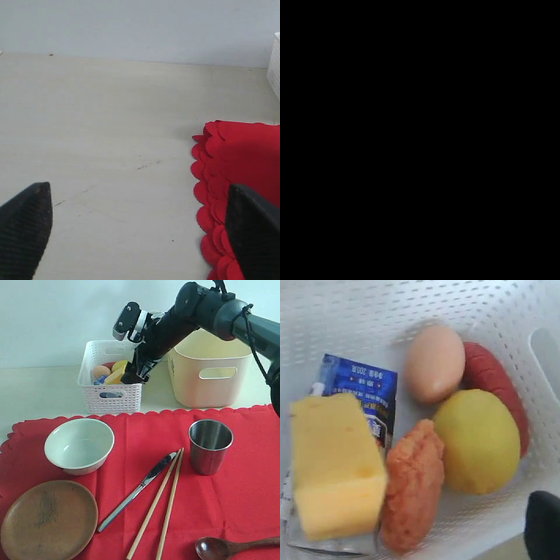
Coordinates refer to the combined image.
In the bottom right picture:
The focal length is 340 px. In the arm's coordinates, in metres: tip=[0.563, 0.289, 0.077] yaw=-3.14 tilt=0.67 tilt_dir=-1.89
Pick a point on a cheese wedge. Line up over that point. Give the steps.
Cheese wedge: at (338, 465)
Spot straight below the gripper: (374, 520)
Error right in the picture ≈ -0.020 m
Error up in the picture ≈ 0.020 m
Picture right, in the arm's axes = (cos(yaw), sin(yaw)) = (cos(-3.14), sin(-3.14)) = (-1.000, -0.002)
Picture up, in the arm's axes = (-sin(yaw), cos(yaw)) = (0.002, -1.000)
Move = error right × picture right + error up × picture up = -0.020 × (-1.000, -0.002) + 0.020 × (0.002, -1.000) = (0.020, -0.020) m
Goal = tip + move = (0.563, 0.289) + (0.020, -0.020) = (0.583, 0.269) m
Distance to move = √(0.020² + (-0.020)²) = 0.028 m
Lined up before moving (within 0.02 m)? 0.028 ≥ 0.02, so no
